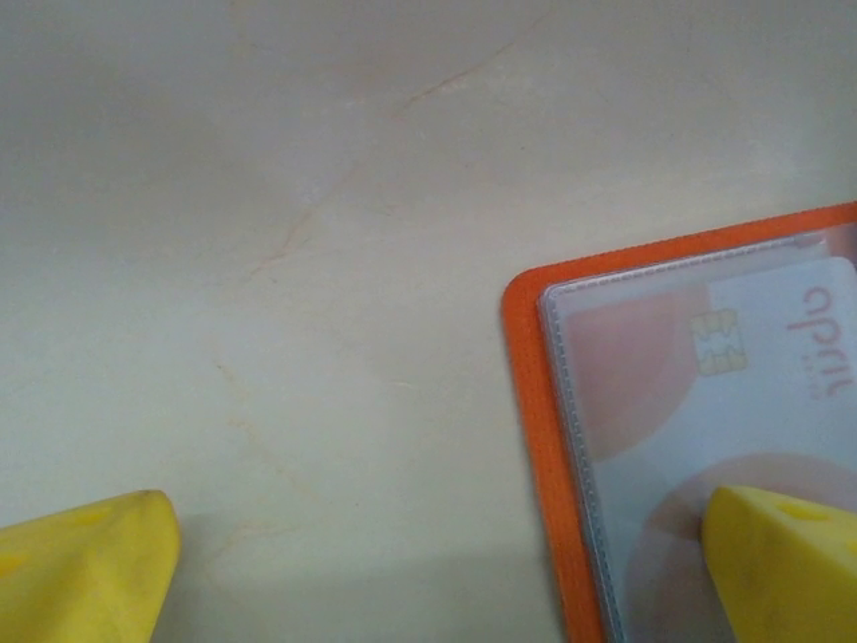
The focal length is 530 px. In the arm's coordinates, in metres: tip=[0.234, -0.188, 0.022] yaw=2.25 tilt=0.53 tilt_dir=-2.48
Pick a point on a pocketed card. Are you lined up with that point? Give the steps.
Pocketed card: at (750, 362)
Where the gripper would land: (437, 504)
Offset right in the picture ≈ 0.061 m
Offset up in the picture ≈ 0.026 m
Picture right, in the arm's axes = (cos(yaw), sin(yaw)) = (cos(2.25), sin(2.25)) = (-0.628, 0.778)
Picture up, in the arm's axes = (-sin(yaw), cos(yaw)) = (-0.778, -0.628)
Move = offset right × picture right + offset up × picture up = 0.061 × (-0.628, 0.778) + 0.026 × (-0.778, -0.628) = (-0.059, 0.031) m
Goal = tip + move = (0.234, -0.188) + (-0.059, 0.031) = (0.175, -0.157) m
Distance to move = √((-0.059)² + 0.031²) = 0.067 m
Lined up (within 0.02 m)? 0.067 ≥ 0.02, so no
